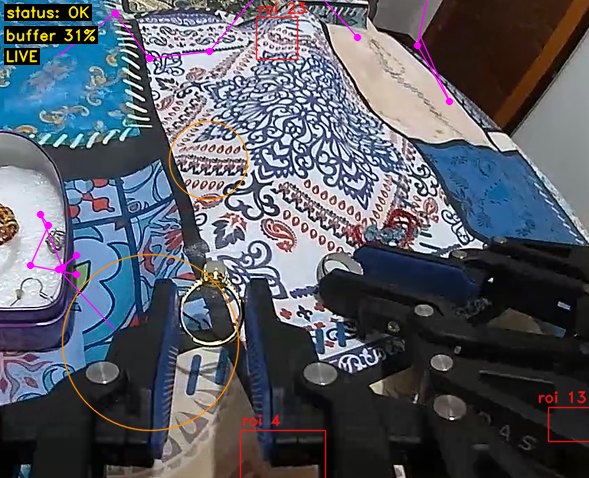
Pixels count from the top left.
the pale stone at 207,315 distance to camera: 15.2 cm
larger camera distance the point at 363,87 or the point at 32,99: the point at 363,87
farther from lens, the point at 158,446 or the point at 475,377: the point at 475,377
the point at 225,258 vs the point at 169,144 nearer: the point at 225,258
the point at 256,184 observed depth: 19.4 cm
